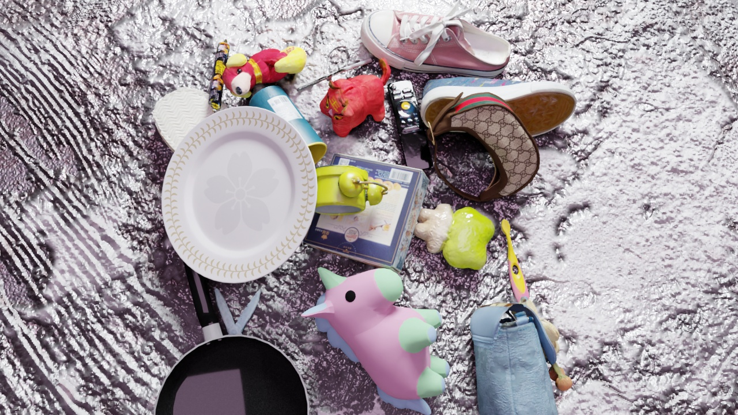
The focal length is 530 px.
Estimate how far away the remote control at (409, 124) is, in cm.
82.1
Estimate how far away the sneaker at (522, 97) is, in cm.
81.0
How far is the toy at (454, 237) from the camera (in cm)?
77.5
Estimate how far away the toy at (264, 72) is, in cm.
81.0
